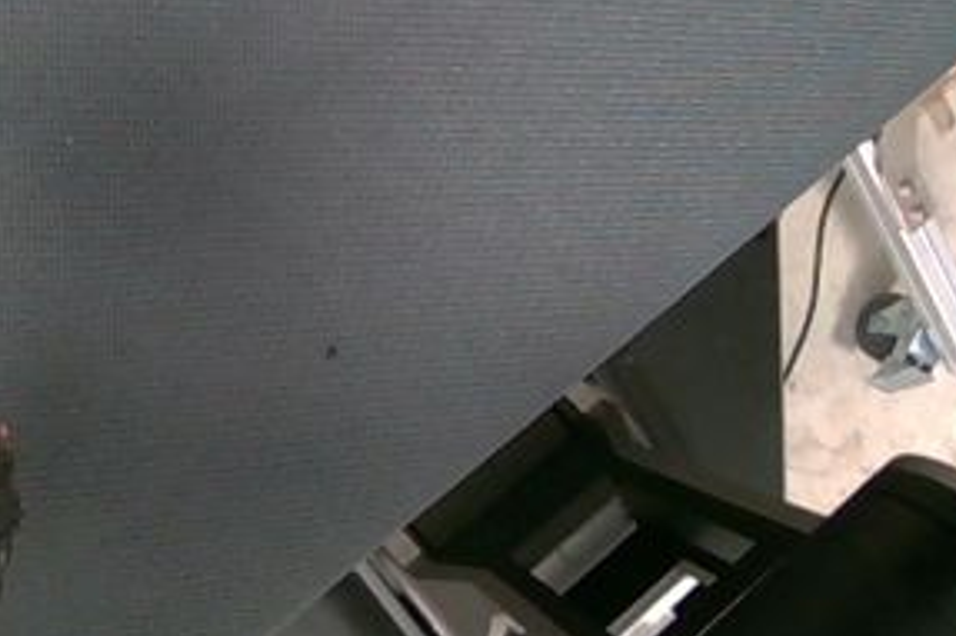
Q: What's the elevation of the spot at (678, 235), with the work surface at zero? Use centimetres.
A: Its height is 0 cm.
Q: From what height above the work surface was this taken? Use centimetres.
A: It's 16 cm up.
